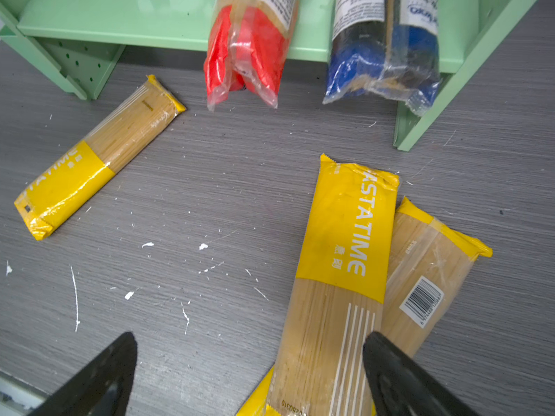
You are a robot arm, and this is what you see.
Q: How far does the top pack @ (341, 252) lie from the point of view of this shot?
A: 23.7 cm
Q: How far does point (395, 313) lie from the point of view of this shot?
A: 23.0 cm
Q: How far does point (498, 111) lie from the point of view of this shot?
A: 33.1 cm
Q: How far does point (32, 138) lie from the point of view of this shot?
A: 35.5 cm
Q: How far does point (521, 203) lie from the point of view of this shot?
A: 29.0 cm
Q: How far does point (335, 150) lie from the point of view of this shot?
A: 32.1 cm
